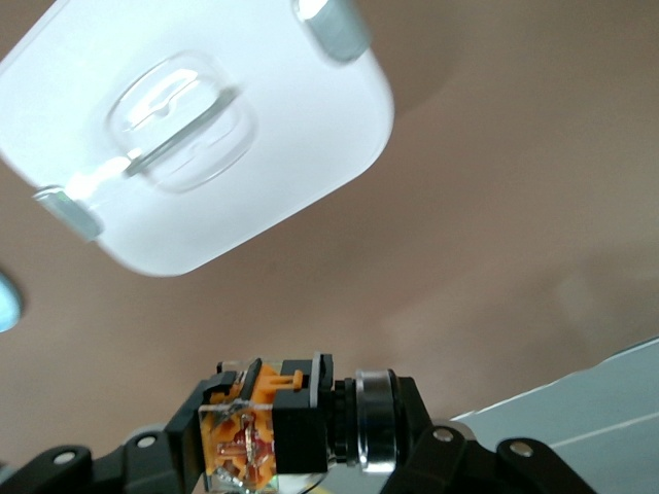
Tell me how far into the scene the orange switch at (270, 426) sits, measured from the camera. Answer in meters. roughly 0.125m
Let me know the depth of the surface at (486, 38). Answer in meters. roughly 0.425m
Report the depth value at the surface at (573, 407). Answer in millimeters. roughly 768mm
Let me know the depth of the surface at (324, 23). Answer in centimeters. roughly 29.2cm
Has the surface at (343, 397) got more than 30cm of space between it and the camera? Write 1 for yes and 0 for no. 0
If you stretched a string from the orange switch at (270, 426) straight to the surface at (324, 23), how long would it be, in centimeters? roughly 27.9cm
